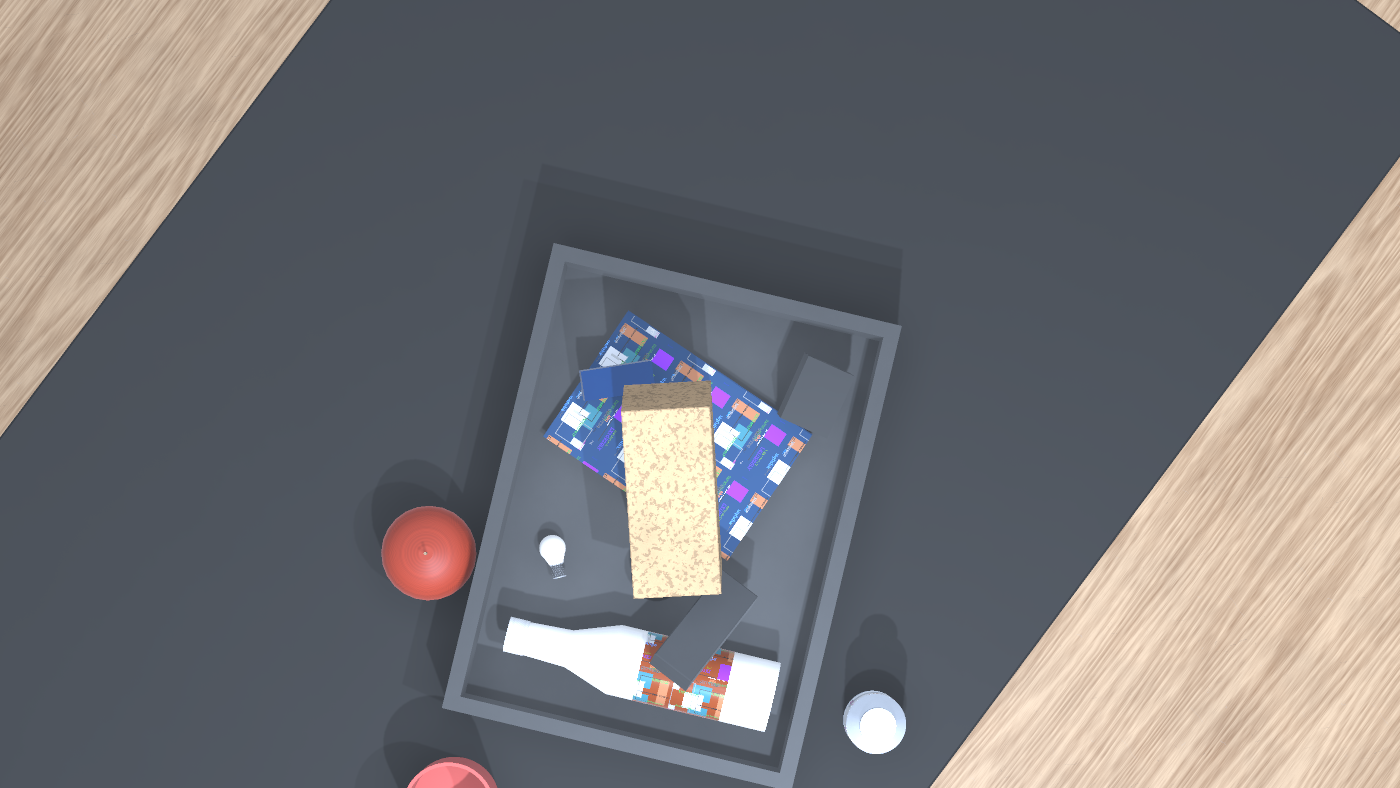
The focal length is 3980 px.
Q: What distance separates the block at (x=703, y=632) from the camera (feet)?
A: 10.9ft or so.
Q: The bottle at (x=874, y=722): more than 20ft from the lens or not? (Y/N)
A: N
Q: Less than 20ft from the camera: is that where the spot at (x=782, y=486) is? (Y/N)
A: Y
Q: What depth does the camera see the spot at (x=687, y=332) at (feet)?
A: Maybe 11.2ft.
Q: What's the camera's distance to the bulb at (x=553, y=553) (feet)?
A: It's about 11.1ft away.
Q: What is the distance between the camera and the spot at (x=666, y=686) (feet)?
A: Close to 10.9ft.
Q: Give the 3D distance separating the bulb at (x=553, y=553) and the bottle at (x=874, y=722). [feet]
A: The distance is about 1.0ft.
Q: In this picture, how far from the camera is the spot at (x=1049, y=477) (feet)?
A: Approximately 11.2ft.
